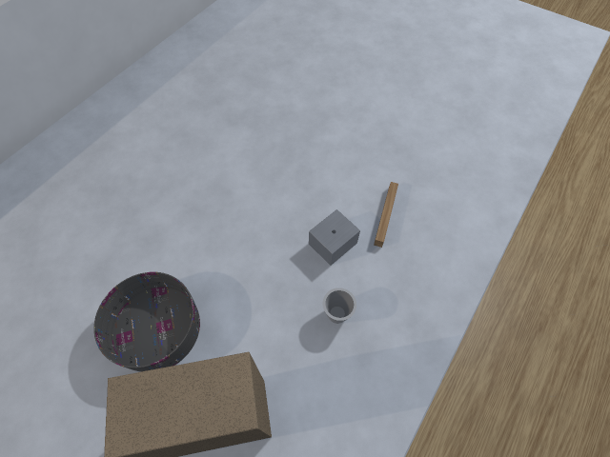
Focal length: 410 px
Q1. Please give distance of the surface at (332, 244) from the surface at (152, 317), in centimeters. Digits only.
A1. 28.7

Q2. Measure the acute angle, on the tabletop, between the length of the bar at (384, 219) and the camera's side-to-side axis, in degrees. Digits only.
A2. 72

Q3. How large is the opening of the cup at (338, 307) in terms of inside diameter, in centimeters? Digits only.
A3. 4.0

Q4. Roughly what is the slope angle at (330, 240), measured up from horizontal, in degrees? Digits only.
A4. 0

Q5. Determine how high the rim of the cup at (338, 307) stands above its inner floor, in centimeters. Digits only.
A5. 4.4

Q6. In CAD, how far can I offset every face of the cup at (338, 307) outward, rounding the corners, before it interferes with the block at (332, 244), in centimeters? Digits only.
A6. 5.6

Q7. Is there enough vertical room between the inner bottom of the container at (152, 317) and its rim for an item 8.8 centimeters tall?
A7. no

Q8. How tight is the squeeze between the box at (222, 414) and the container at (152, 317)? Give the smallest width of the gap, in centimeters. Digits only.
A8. 3.7

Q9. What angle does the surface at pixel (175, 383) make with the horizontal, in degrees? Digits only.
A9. 0

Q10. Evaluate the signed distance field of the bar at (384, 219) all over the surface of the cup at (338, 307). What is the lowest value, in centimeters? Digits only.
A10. 11.1

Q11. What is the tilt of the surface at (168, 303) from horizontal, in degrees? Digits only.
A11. 0

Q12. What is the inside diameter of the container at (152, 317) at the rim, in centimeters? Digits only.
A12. 12.9

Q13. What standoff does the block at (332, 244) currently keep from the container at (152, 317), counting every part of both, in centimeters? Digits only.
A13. 19.6

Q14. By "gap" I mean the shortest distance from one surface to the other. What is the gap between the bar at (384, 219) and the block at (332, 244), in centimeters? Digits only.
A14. 2.6

